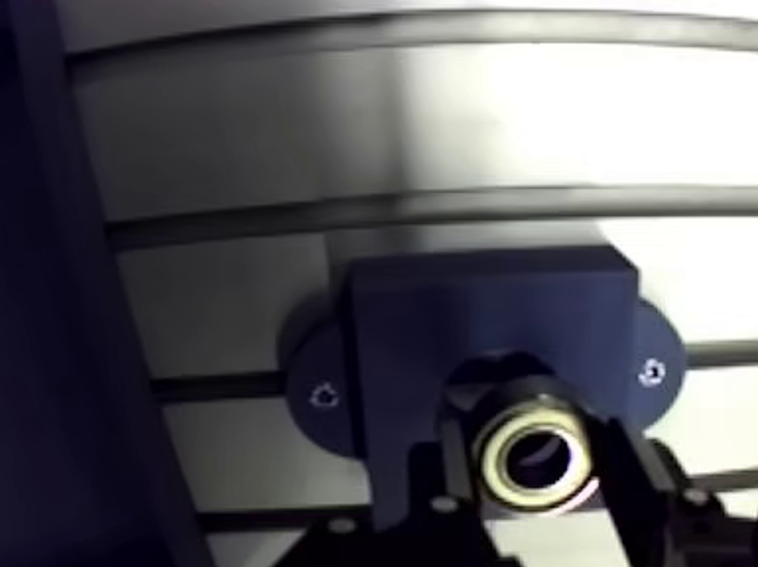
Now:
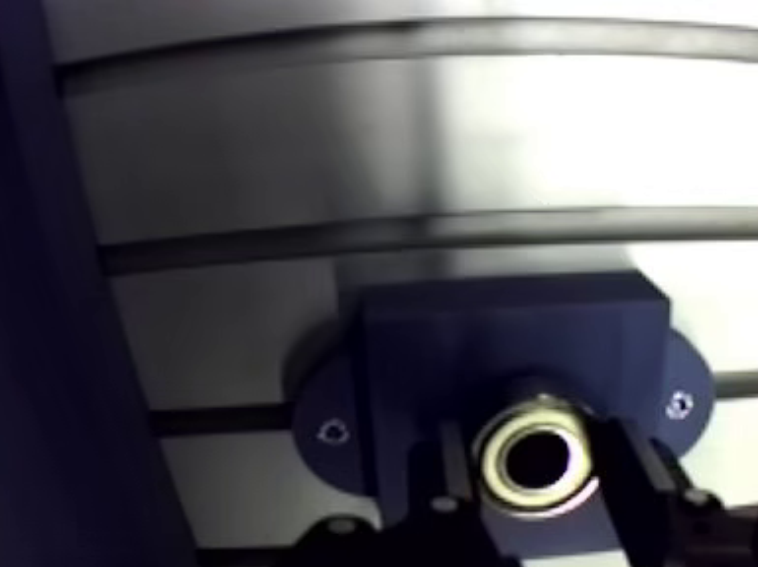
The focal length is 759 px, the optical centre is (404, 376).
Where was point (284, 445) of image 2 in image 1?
[279, 410]
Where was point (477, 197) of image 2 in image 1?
[452, 176]
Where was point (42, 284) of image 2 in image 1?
[51, 260]
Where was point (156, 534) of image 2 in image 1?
[157, 495]
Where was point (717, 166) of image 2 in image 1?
[686, 146]
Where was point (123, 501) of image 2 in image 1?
[126, 465]
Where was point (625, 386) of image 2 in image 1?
[594, 353]
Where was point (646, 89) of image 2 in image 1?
[617, 75]
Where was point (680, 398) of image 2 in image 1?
[652, 366]
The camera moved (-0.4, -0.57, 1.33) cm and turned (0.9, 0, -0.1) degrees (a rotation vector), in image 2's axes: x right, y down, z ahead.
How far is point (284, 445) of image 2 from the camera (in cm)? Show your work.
Match in image 1: (279, 410)
Lens distortion: small
Corrected for the turn = (279, 410) rotated by (-0.9, 0, 0.1) degrees = (279, 422)
Parallax in y = 422 - 445 = -23 px
Pixels from centre = 422 - 376 = 46 px
Depth = (focal length × move down - pixels from centre × move ahead) / parallax = (759 × (-0.57) - 46 × 1.33) / (-23) = (-432.63 - 61.18) / (-23) = -493.81 / (-23) = 21.5 cm
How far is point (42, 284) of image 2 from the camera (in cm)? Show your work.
Match in image 1: (51, 260)
Lens distortion: too large to triangulate
Estimated depth ≈ 18.6 cm
